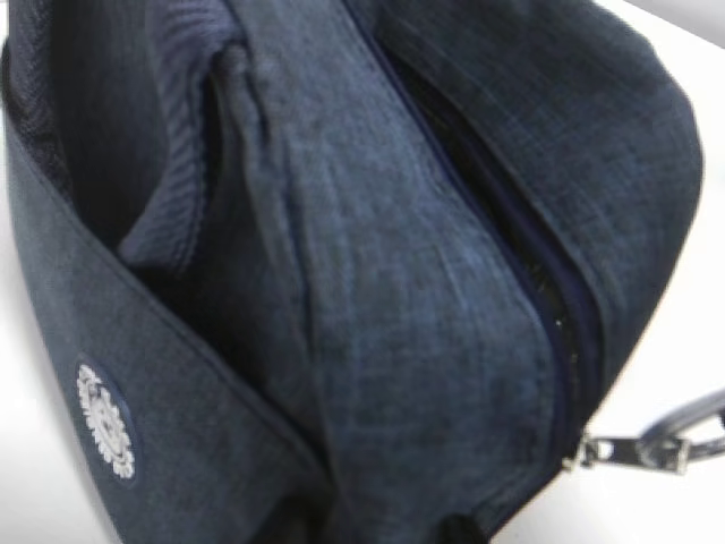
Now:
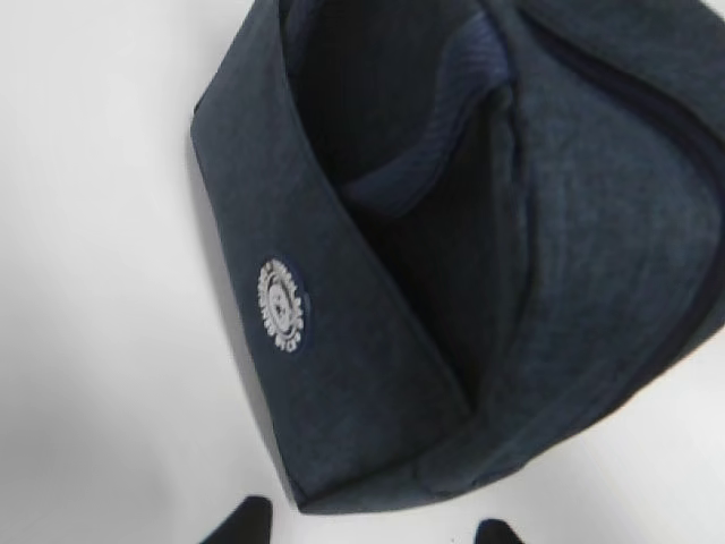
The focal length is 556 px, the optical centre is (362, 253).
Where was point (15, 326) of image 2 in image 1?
out of view
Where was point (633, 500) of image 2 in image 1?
[609, 507]
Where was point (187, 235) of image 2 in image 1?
[32, 376]
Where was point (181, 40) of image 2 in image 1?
out of view
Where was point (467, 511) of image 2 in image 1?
out of view
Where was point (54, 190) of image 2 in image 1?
out of view
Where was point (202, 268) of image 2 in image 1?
[57, 410]
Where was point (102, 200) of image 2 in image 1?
out of view
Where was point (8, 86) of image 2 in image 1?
out of view
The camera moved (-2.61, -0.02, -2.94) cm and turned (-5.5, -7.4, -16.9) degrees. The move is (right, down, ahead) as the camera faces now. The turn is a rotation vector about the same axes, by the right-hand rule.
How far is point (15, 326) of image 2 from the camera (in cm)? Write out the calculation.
Same point in image 1: out of view, so can't triangulate
Depth ≈ 25.2 cm
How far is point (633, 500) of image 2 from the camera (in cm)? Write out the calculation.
Same point in image 1: (609, 507)
Lens distortion: small
Corrected for the turn = (609, 507) rotated by (5.5, 7.4, 16.9) degrees = (605, 529)
Parallax in y = 529 − 500 = 29 px
Pixels from centre = 529 − 253 = 276 px
Depth = (focal length × move down − pixels from centre × move ahead) / parallax = (556 × (-0.02) − 276 × (-2.94)) / 29 = (-11.12 − (-811.44)) / 29 = 800.32 / 29 = 27.6 cm
